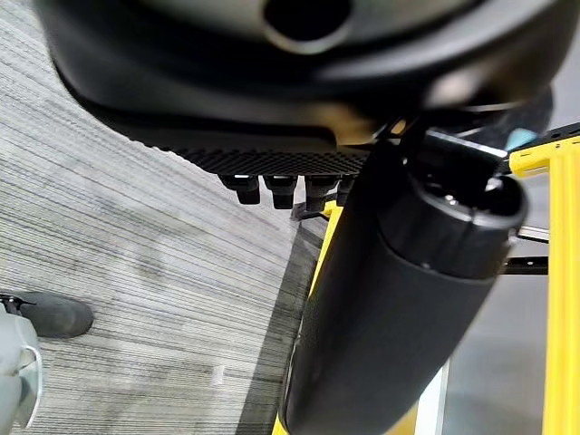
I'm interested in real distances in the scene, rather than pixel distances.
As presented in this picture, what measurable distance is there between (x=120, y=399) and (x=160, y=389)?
69mm

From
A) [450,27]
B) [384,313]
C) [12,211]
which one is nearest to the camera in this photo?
[450,27]

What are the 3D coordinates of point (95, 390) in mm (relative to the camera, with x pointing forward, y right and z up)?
(493, -378, -287)

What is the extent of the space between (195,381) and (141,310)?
199mm

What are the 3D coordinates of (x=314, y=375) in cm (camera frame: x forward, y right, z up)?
(7.9, 0.3, -4.2)

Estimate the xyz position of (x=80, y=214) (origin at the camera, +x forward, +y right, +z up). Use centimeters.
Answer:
(49.0, -40.2, 3.0)

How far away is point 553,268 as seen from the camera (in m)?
0.331

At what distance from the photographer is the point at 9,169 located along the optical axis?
43.5 centimetres

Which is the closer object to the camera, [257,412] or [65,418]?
[65,418]

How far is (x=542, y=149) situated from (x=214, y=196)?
2.002 feet

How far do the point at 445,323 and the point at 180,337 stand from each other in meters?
0.638

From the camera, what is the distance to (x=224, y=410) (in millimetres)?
641

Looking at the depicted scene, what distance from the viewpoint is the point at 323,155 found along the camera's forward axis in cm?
7.3

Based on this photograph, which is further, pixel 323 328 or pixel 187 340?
pixel 187 340

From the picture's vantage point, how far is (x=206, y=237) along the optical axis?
62.8 centimetres

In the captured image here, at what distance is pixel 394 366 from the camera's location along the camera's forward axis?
70mm

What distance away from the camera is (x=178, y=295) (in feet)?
1.928

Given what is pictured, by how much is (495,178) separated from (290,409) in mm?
98

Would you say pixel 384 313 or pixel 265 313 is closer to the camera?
pixel 384 313

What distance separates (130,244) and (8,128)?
0.857 ft

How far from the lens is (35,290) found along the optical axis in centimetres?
44.9

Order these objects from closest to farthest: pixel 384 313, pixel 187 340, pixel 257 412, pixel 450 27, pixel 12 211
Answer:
pixel 450 27
pixel 384 313
pixel 12 211
pixel 187 340
pixel 257 412

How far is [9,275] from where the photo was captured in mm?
428
